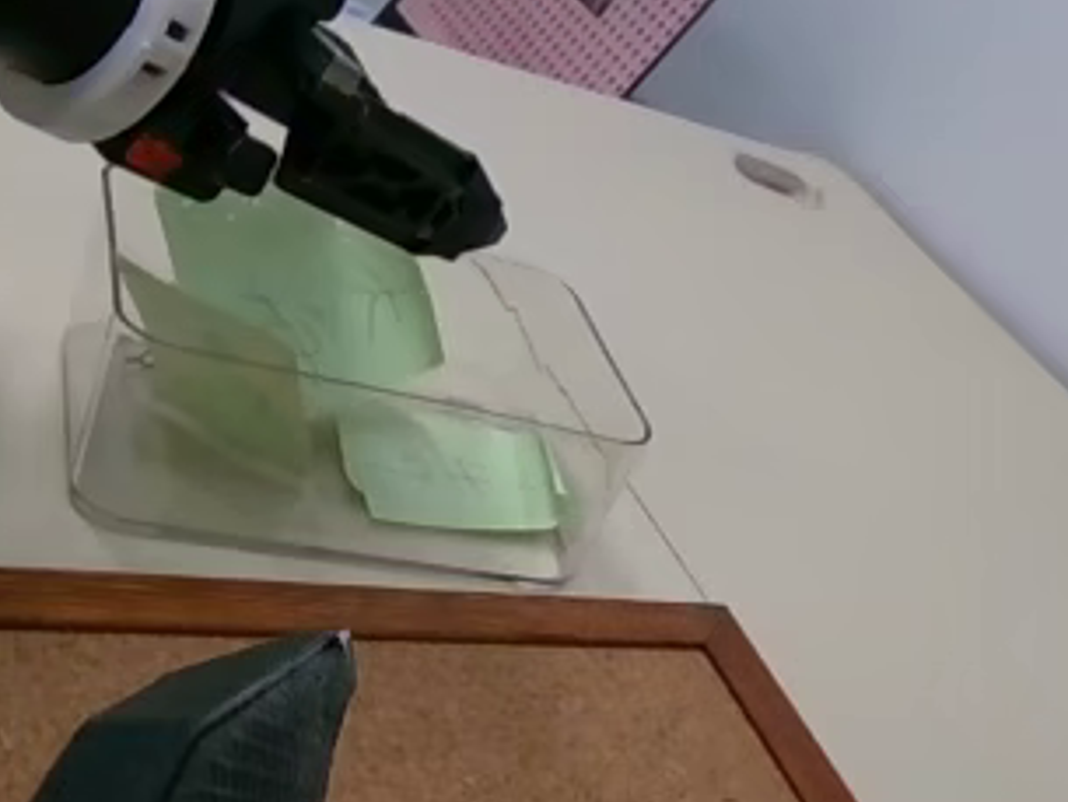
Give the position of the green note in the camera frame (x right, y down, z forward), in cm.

(-6.4, -2.2, 37.3)

